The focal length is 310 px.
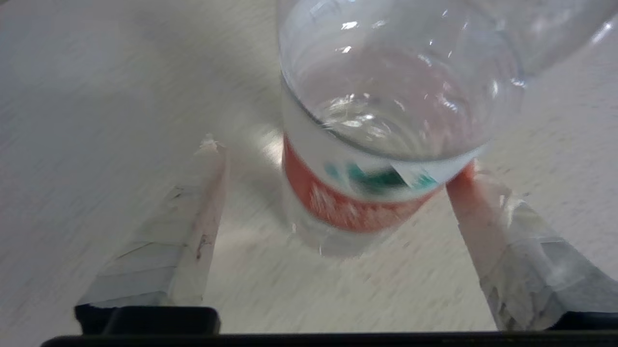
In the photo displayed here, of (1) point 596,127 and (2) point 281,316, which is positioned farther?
(1) point 596,127

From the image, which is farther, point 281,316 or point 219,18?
point 219,18

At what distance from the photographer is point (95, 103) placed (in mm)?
165

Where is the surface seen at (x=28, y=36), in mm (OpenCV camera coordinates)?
(-169, -82, 182)

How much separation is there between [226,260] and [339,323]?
5.5 centimetres

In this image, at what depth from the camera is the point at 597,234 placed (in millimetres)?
163

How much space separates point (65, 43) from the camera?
181 millimetres

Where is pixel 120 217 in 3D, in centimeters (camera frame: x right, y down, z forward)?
(-8.7, 1.9, 14.0)

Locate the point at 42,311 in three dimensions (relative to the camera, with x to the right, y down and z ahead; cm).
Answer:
(-10.7, 5.4, 12.1)

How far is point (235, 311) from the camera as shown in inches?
4.98

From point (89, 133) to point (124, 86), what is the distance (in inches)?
1.30

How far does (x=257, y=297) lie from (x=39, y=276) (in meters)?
0.091

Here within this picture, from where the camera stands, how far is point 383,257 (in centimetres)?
14.1

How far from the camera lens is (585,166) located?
0.601 feet

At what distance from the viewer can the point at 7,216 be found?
13.6 centimetres

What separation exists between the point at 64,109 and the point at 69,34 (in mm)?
57

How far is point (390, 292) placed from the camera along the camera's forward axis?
134 millimetres

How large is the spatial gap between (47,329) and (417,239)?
0.517 feet

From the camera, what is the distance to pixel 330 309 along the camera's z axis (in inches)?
5.09

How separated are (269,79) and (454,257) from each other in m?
0.136
